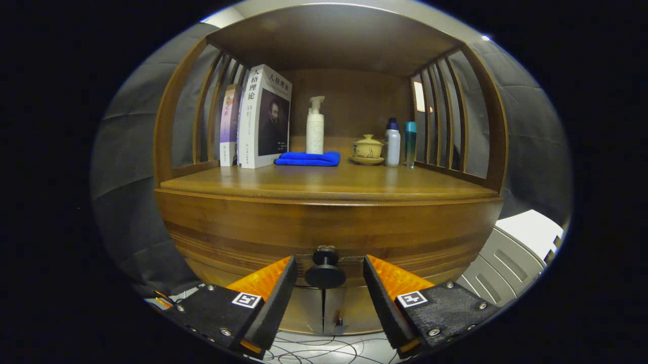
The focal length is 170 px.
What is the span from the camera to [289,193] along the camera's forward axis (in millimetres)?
158

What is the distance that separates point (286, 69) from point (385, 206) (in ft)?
1.892

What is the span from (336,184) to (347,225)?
0.193 feet

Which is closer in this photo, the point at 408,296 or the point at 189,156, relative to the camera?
the point at 408,296

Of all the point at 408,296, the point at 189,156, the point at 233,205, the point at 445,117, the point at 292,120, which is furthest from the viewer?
the point at 292,120

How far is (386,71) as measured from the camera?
0.392 meters

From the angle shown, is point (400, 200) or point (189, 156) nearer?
point (400, 200)

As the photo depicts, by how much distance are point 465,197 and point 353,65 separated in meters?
0.528

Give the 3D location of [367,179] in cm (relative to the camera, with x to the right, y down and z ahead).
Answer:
(5.4, -1.5, 22.5)

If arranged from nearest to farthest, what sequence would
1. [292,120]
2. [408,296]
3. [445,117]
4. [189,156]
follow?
1. [408,296]
2. [189,156]
3. [445,117]
4. [292,120]

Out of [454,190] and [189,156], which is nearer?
[454,190]

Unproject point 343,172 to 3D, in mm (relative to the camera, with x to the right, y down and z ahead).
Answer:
(27, -33, 282)

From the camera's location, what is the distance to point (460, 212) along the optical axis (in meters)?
0.160

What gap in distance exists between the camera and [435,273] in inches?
7.22

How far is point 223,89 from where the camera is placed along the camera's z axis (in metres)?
0.265

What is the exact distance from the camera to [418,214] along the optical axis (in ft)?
0.520

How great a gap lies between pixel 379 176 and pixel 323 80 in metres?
0.429

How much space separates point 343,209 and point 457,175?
0.279 m

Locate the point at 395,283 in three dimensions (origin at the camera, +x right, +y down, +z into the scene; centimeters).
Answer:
(4.5, 7.4, 8.7)

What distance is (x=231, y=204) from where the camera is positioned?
156 mm

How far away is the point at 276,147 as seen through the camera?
1.248 ft

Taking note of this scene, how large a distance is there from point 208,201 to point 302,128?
402 millimetres

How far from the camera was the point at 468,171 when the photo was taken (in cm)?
24.2
